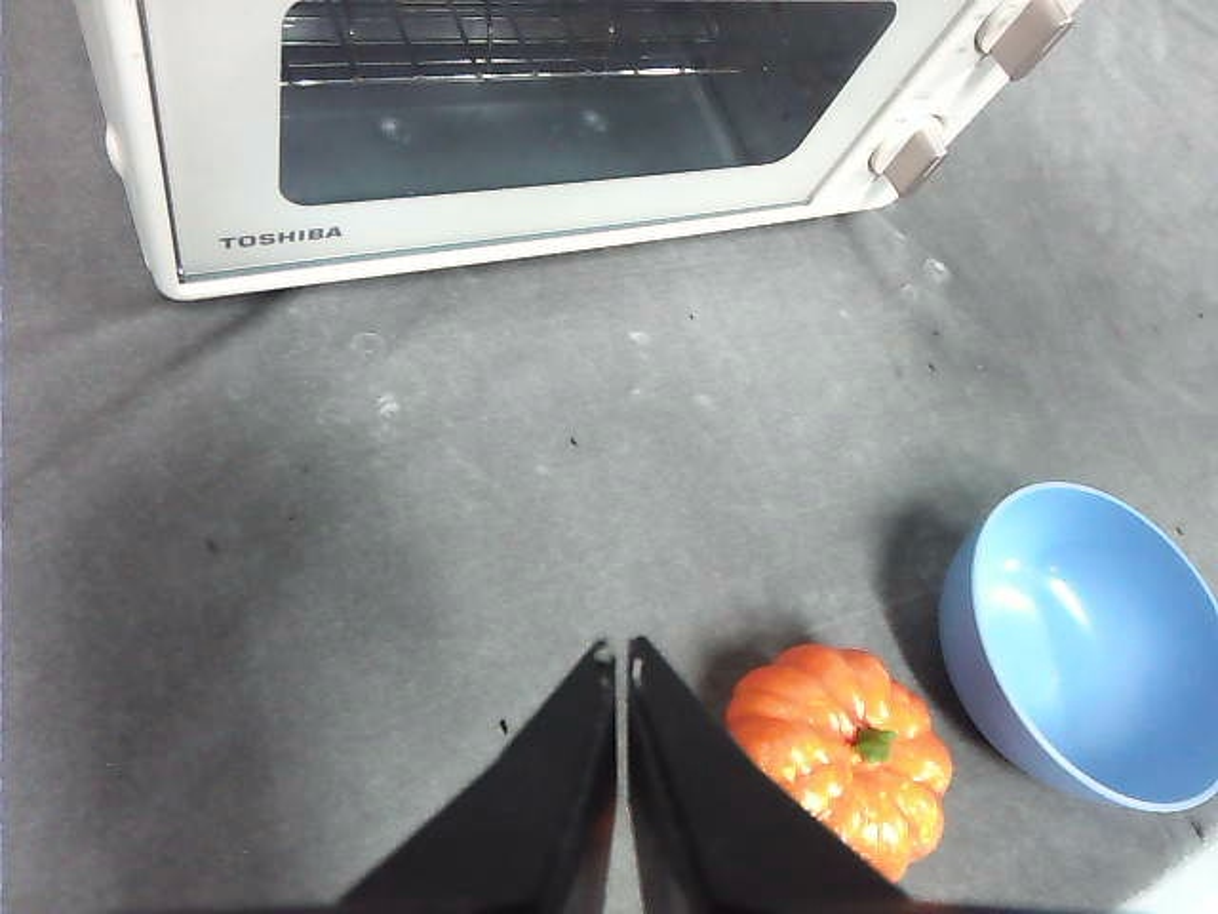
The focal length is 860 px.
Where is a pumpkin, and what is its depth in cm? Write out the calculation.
Location: (823, 718)
Edge pixels: (765, 664), (942, 826)
Apparent size = √((942 − 765)² + (826 − 664)²) = 240 px
Physical size ≈ 8.1 cm
Distance from the camera = focal length × physical size ÷ apparent size = 860 × 8.1 ÷ 240 = 29.0 cm
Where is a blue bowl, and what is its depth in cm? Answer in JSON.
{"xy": [1076, 617], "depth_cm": 41.8}
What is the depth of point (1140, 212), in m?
0.614
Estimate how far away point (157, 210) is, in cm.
27.5
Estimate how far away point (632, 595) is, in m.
0.354
